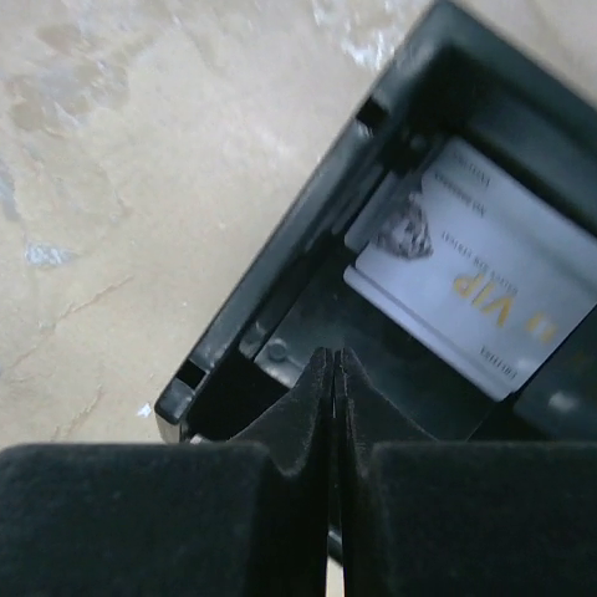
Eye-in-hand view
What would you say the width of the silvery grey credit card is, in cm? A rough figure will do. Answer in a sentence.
In reality, the silvery grey credit card is 9 cm wide.
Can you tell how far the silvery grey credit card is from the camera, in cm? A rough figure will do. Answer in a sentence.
From the lens, the silvery grey credit card is about 20 cm away.
